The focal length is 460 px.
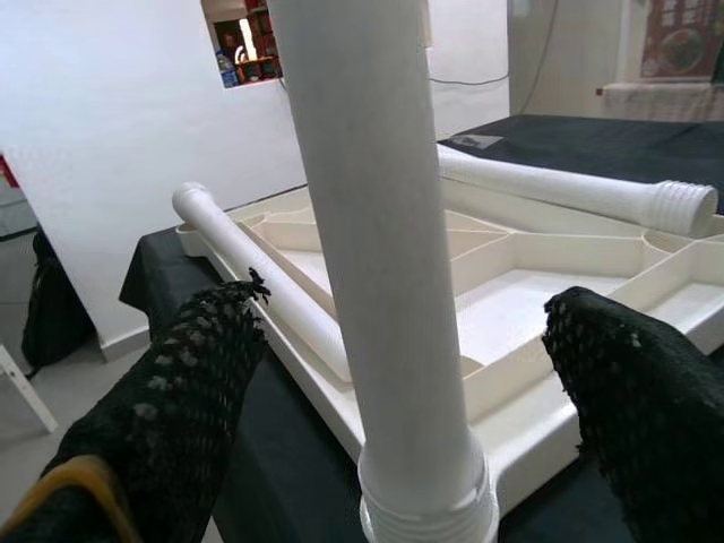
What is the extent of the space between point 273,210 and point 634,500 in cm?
54.3

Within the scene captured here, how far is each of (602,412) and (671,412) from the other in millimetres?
15

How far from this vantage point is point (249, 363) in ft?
0.295

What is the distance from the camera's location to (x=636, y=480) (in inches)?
2.73

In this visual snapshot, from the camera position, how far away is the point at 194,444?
67 millimetres

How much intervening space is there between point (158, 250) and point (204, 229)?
143 millimetres

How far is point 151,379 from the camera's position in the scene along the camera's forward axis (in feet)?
0.214

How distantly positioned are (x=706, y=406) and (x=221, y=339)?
74 mm

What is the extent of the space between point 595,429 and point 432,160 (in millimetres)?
66

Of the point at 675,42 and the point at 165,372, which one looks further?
the point at 675,42

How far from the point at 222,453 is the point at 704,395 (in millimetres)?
71

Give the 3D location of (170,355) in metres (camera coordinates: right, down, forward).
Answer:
(-0.030, 0.013, 0.071)

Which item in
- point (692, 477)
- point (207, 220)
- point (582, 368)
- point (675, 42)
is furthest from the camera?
point (675, 42)

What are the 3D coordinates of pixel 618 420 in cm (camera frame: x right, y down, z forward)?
(4.1, 2.4, 7.4)

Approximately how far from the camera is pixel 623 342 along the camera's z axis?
0.075 meters

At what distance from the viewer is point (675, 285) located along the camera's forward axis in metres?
0.275

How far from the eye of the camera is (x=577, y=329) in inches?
3.42

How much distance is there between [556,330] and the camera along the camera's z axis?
0.310 ft

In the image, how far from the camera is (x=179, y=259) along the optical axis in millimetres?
570

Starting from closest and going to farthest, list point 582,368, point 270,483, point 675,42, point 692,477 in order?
1. point 692,477
2. point 582,368
3. point 270,483
4. point 675,42

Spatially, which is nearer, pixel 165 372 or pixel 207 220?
pixel 165 372

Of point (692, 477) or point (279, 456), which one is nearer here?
point (692, 477)

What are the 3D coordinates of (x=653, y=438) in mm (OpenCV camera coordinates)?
(41, 24, 66)
